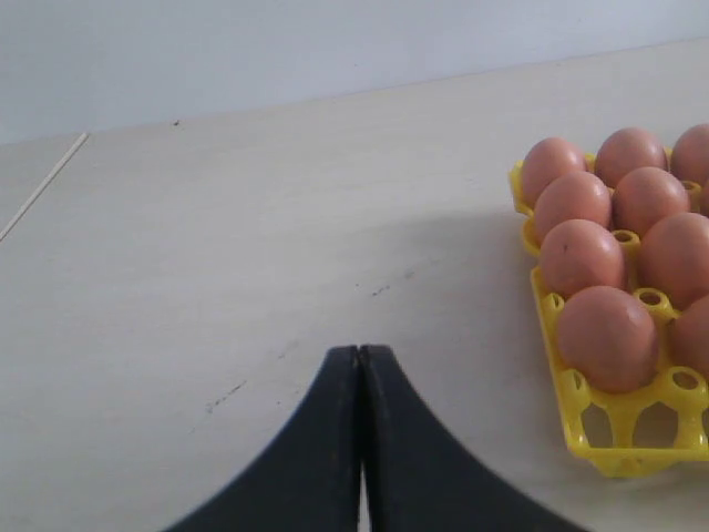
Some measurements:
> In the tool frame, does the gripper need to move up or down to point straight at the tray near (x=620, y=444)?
In the gripper frame, the vertical direction toward the tray near (x=620, y=444) is down.
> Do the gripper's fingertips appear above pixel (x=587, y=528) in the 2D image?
Yes.
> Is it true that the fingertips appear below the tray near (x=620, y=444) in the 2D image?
No.
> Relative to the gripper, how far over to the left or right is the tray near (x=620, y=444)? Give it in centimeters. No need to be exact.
Taken left-right from the claw, the tray near (x=620, y=444) is located 11 centimeters to the right.
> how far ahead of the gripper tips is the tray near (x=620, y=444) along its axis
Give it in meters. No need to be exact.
Along where the gripper points, the separation between its tips and the tray near (x=620, y=444) is 0.09 meters.
